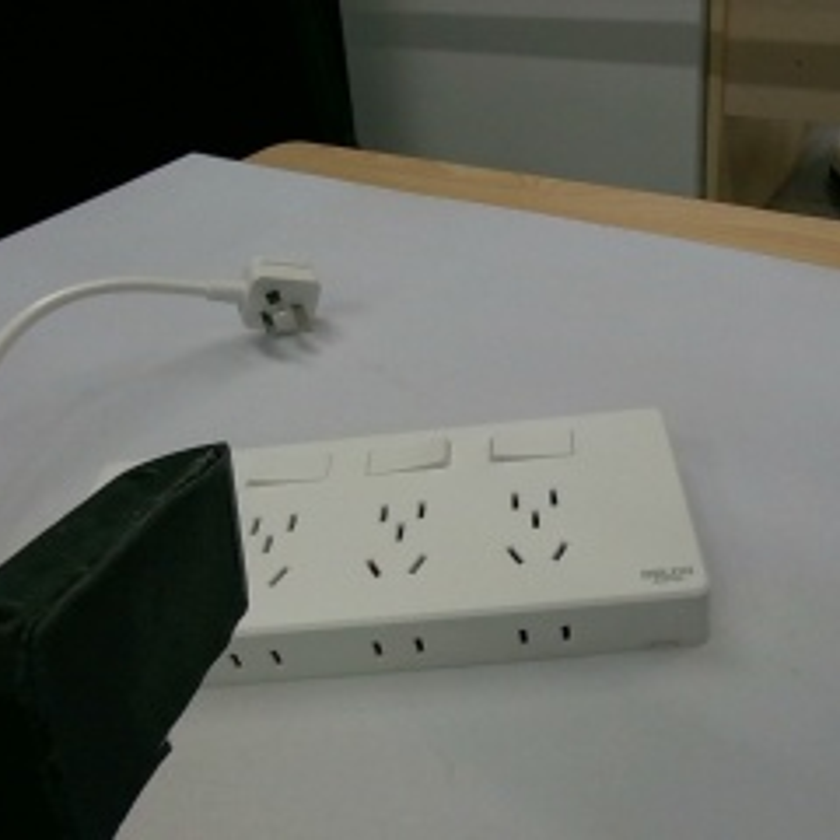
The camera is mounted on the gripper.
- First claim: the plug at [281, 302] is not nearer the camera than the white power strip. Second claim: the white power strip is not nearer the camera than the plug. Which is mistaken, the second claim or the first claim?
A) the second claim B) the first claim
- A
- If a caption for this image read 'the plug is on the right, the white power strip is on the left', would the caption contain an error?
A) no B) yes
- B
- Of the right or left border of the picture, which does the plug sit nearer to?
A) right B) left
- B
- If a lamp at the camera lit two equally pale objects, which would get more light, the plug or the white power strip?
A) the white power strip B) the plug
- A
